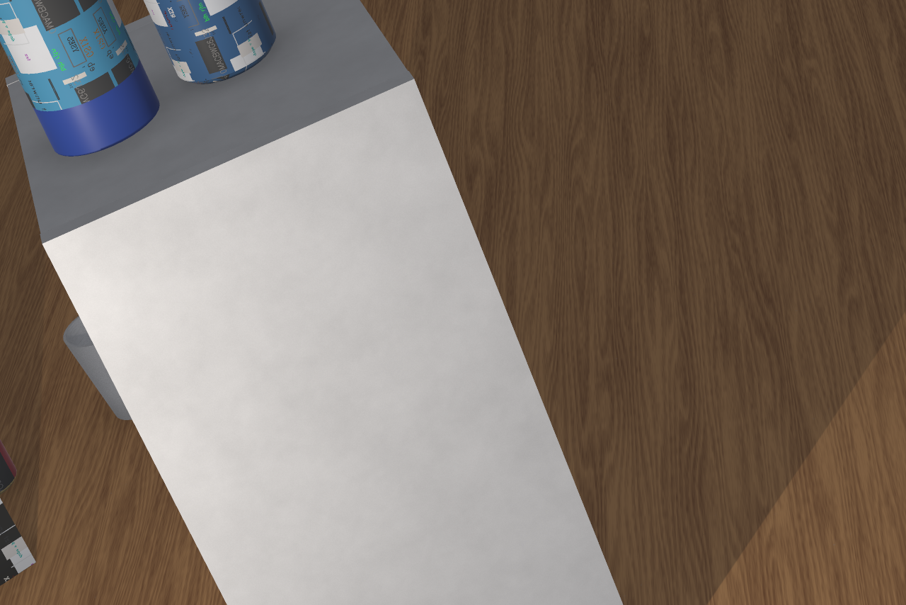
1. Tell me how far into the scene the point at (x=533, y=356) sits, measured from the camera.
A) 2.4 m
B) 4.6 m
A
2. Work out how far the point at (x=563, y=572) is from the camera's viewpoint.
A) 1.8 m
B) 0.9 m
A
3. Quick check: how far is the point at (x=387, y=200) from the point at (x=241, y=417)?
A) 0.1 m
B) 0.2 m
B
